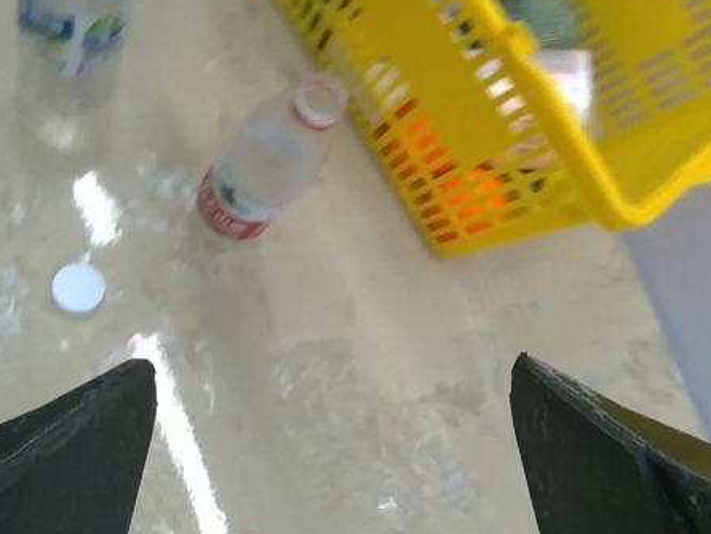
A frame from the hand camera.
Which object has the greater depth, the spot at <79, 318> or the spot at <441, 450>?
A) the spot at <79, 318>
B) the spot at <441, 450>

B)

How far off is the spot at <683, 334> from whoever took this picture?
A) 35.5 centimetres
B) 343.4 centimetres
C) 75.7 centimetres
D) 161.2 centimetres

C)

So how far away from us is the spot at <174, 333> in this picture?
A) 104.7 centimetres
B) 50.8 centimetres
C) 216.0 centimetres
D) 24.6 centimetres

B)

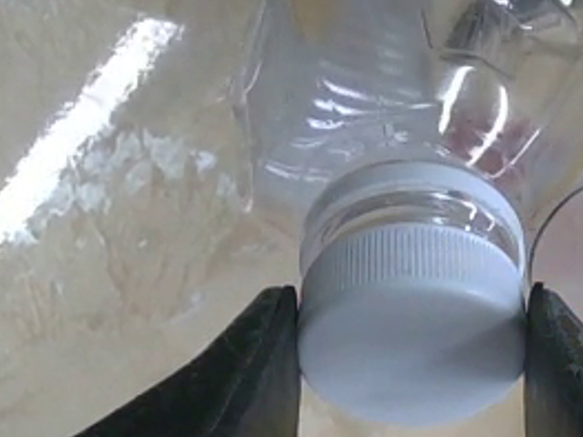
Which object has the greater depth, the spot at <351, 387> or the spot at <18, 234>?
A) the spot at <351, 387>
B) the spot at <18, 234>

B)

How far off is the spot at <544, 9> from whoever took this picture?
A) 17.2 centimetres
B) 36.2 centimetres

A)

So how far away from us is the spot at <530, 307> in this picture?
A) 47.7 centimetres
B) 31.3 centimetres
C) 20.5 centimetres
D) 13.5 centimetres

D)

